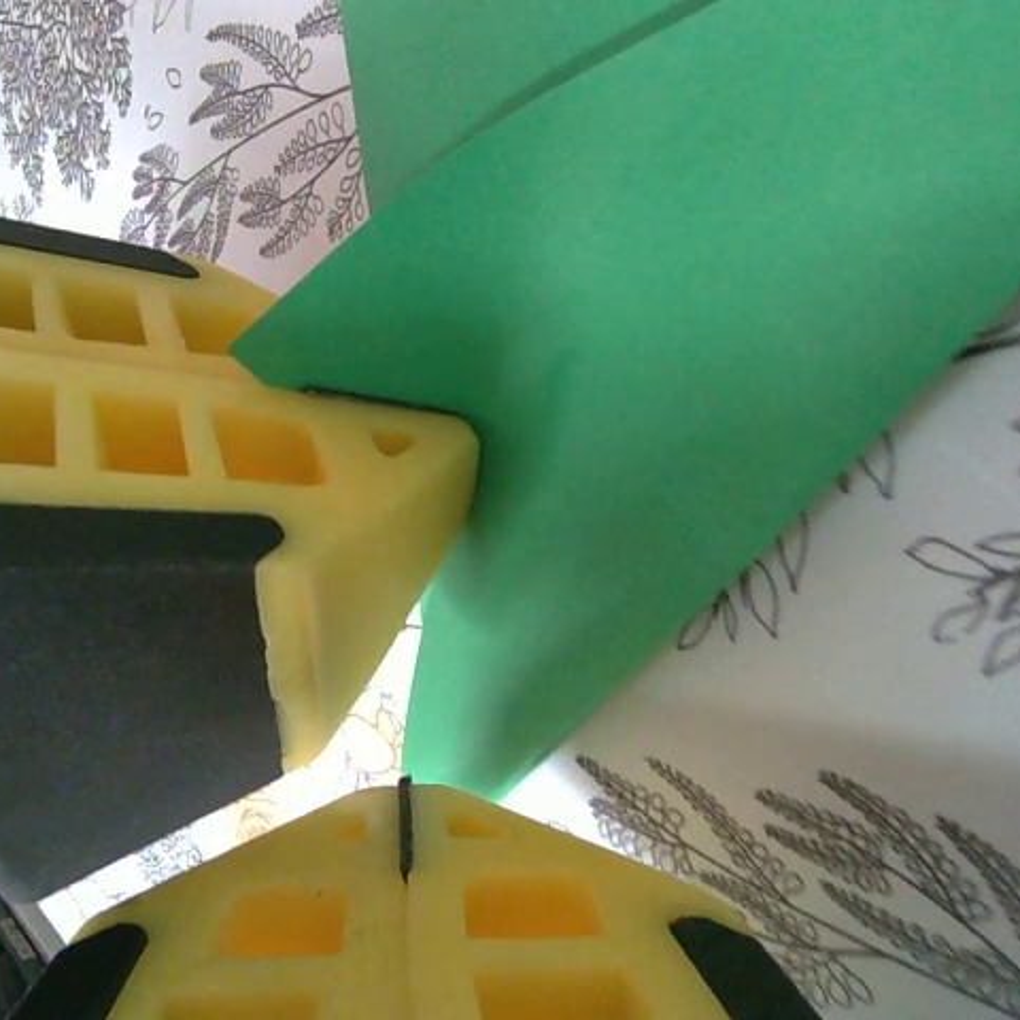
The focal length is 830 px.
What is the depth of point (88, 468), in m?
0.065
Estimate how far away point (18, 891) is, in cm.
8.2
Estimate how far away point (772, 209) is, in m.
0.066
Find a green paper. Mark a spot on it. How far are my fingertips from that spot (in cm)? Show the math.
Where the fingertips would meet: pixel (405, 825), depth ≈ 9.3 cm
Green paper: pixel (693, 270), depth ≈ 7.2 cm
Forward = object depth - fingertip depth = 7.2 - 9.3 = -2.1 cm
Right of the fingertips ≈ 2.5 cm
Down from the fingertips ≈ -5.6 cm
Straight-line distance = sqrt(forward^2 + right^2 + down^2) = sqrt((-2.1)^2 + 2.5^2 + (-5.6)^2) = 6.5 cm
